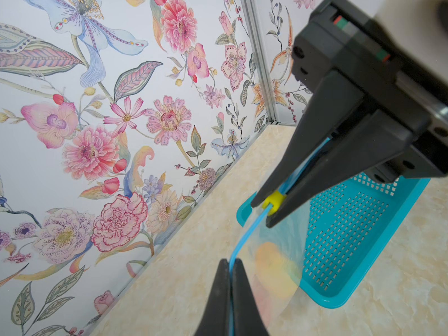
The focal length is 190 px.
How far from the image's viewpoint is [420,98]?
0.252 feet

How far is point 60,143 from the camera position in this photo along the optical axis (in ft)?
1.326

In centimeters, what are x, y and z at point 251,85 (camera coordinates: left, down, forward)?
(-12.4, -34.1, 81.7)

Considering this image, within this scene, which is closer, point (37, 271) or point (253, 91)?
point (37, 271)

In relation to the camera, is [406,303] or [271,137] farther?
[271,137]

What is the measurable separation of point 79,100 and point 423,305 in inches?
29.55

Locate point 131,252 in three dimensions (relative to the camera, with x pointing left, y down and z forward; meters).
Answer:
(0.270, 0.231, 0.571)

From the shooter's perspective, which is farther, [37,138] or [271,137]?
[271,137]

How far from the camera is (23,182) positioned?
37.8cm

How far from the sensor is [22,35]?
0.341 meters

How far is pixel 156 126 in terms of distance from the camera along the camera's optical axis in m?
0.548

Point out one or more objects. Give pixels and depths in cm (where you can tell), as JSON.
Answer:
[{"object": "yellow slider", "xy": [274, 200], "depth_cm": 10.9}, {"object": "teal mesh basket", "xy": [343, 232]}, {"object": "blue zipper strip", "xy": [240, 244]}]

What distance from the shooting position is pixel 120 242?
54.2 cm

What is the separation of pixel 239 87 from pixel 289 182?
2.387 feet

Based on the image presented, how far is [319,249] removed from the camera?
435mm

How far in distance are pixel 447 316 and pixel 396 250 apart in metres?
0.105

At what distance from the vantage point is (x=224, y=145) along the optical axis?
0.765m

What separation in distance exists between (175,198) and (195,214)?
8.6cm
